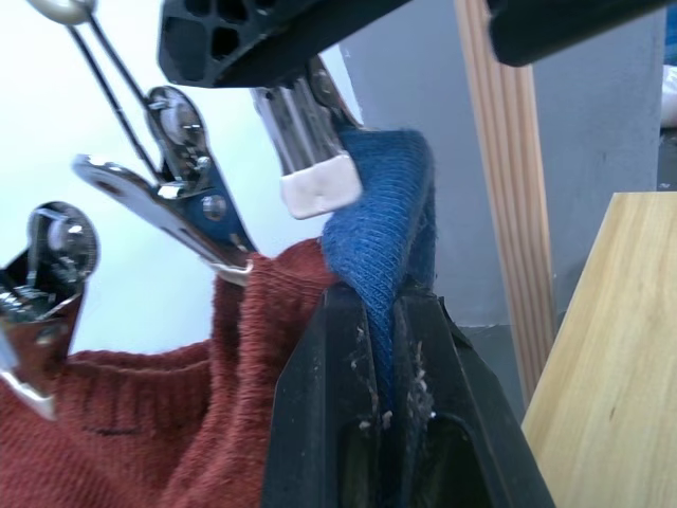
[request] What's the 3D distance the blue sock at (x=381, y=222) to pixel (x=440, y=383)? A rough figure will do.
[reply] 38 mm.
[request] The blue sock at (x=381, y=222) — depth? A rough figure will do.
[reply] 90 mm.
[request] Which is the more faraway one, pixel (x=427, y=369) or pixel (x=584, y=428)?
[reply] Pixel (x=584, y=428).
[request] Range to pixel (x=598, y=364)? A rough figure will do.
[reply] 271 mm.
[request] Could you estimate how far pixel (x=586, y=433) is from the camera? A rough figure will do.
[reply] 237 mm.
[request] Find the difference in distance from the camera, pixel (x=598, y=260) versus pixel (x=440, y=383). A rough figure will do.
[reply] 289 mm.
